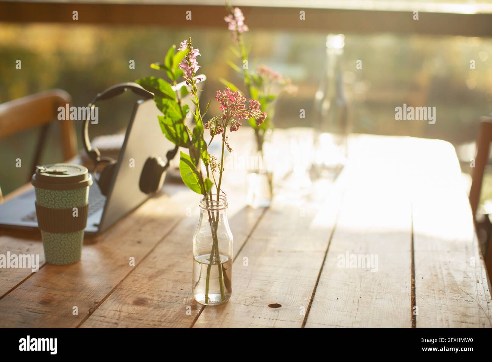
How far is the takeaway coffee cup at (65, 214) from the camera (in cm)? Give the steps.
Edge pixels: (62, 163), (62, 265)
Actual size parallel to the image plane ≈ 18.8 cm
Size in pixels = 265 − 163 = 102 px
Focal length ≈ 520 px
Depth = focal length × actual size ÷ size in pixels = 520 × 18.8 ÷ 102 = 95.8 cm
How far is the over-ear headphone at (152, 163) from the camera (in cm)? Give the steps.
Edge pixels: (139, 85), (140, 191)
Actual size parallel to the image plane ≈ 23.4 cm
Size in pixels = √((140 − 139)² + (191 − 85)²) = 106 px
Depth = focal length × actual size ÷ size in pixels = 520 × 23.4 ÷ 106 = 114.8 cm
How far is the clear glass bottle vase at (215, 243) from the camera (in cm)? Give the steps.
Edge pixels: (212, 194), (212, 305)
Actual size parallel to the image plane ≈ 18.0 cm
Size in pixels = 305 − 194 = 111 px
Depth = focal length × actual size ÷ size in pixels = 520 × 18.0 ÷ 111 = 84.3 cm
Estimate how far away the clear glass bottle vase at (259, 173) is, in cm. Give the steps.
Edge pixels: (260, 130), (260, 208)
Actual size parallel to the image plane ≈ 20.0 cm
Size in pixels = 208 − 130 = 78 px
Depth = focal length × actual size ÷ size in pixels = 520 × 20.0 ÷ 78 = 133.3 cm
